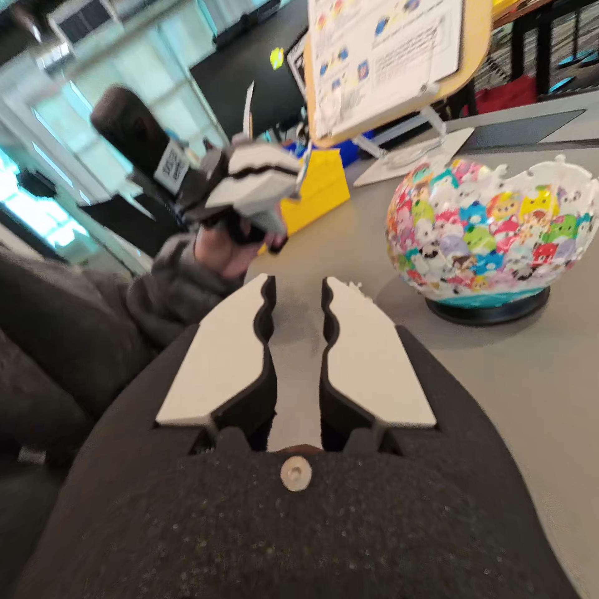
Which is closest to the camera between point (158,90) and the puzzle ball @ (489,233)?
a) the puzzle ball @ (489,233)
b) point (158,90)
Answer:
a
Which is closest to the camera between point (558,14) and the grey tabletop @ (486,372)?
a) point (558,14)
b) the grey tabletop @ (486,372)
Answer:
b
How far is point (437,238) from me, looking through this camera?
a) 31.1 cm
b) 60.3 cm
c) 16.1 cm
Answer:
c
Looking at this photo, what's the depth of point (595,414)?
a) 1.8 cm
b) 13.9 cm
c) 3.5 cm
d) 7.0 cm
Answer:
b
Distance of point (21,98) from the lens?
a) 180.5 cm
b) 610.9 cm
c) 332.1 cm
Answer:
c
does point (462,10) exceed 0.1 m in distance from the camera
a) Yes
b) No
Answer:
a
